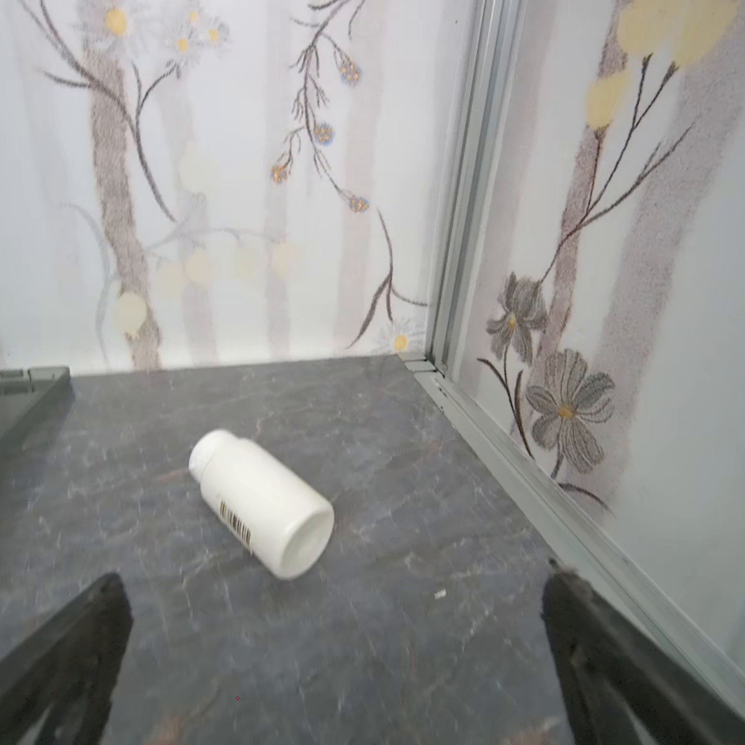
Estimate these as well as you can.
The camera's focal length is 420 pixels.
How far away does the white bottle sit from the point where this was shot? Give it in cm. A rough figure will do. 26cm
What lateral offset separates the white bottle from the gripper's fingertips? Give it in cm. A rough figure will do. 4cm to the left
